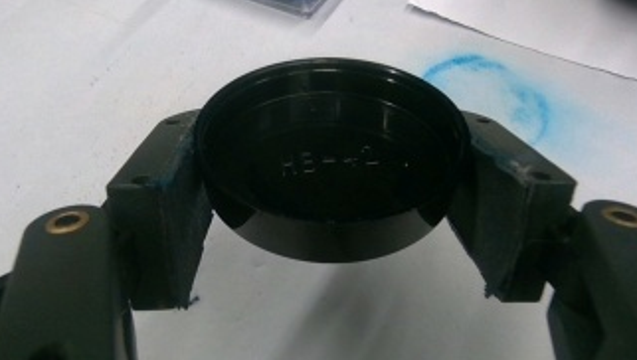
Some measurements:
How much more remote from the camera is the surface at (208,244) than the surface at (537,307) in centimeters? Round it.
=> about 2cm
How far is the surface at (582,179) away from the surface at (258,103) in centimeters? Round it.
=> about 11cm
Let me know the depth of the surface at (576,293). I need it in centimeters. Round it.
=> about 7cm
distance from camera to the surface at (74,74) in centimeters? Round it.
=> about 20cm
is the surface at (258,103) closer than 7cm to the camera
=> no
